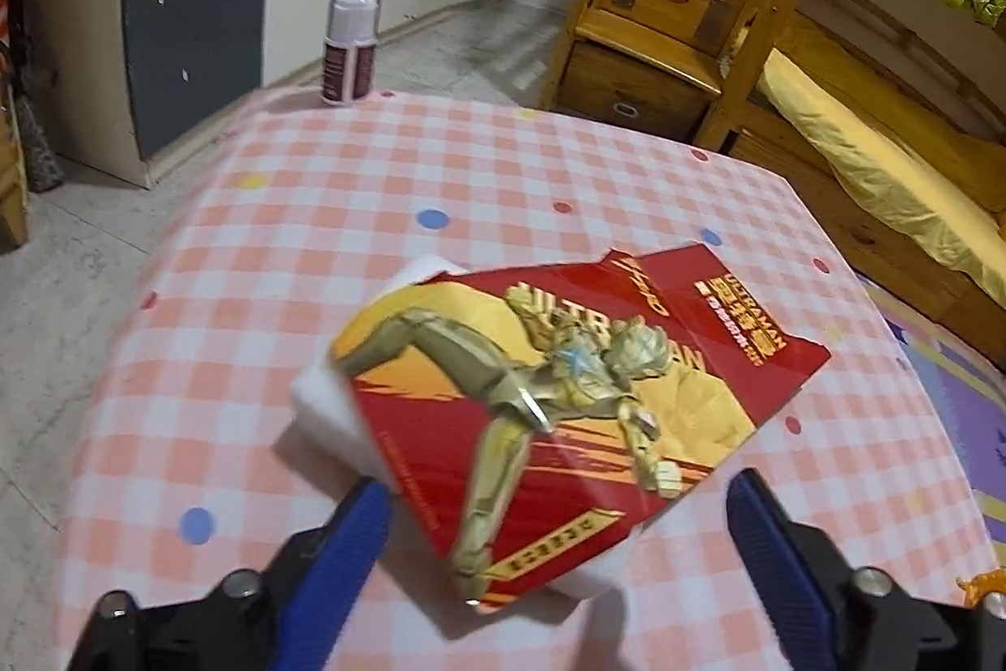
For a viewer looking at a mirror reflection of this photo, which item sits on the right-hand side, the red printed packet at pixel <541, 409> or the white foam block at pixel <325, 405>?
Answer:
the white foam block
If you push the white foam block at pixel <325, 405> toward the centre of the photo, on which side of it are you, right or left?
Answer:
left
